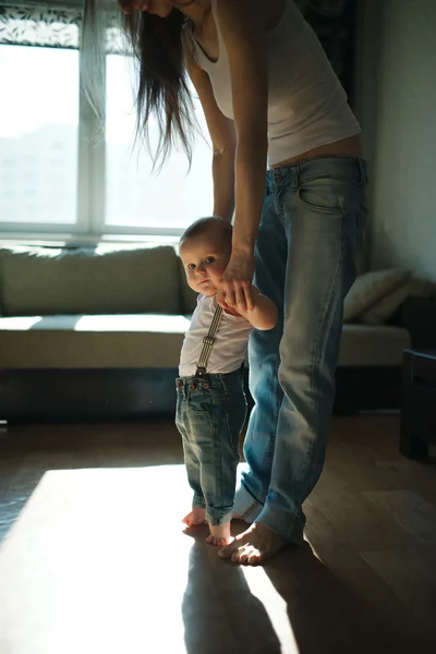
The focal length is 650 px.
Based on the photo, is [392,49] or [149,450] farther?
[392,49]

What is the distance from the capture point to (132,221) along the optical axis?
387cm

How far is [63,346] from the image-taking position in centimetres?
255

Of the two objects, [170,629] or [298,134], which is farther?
[298,134]

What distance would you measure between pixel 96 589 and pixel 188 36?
1.14 m

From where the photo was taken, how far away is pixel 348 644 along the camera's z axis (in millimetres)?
1060

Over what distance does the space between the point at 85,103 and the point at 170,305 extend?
1.30 metres

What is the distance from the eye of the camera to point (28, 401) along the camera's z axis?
2.56m

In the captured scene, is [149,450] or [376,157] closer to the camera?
[149,450]

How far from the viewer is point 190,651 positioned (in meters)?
1.04

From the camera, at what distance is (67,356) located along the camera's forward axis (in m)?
2.56

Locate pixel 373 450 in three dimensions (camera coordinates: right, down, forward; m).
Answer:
(0.55, 0.44, 2.32)

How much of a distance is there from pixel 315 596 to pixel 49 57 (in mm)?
3413

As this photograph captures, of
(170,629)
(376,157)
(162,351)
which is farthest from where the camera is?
(376,157)

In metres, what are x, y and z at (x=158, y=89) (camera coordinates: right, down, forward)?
(-0.13, -0.53, 1.46)

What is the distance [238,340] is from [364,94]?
2984 mm

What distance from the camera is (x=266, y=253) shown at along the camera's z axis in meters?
1.50

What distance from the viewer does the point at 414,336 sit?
2.91 meters

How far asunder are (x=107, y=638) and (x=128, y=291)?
90.2 inches

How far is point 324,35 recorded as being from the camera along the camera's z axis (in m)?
3.80

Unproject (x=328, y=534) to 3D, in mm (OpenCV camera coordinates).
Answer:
(263, 493, 1550)

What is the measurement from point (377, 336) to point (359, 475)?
0.95m

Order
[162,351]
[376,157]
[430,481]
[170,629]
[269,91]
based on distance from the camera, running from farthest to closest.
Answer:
[376,157]
[162,351]
[430,481]
[269,91]
[170,629]
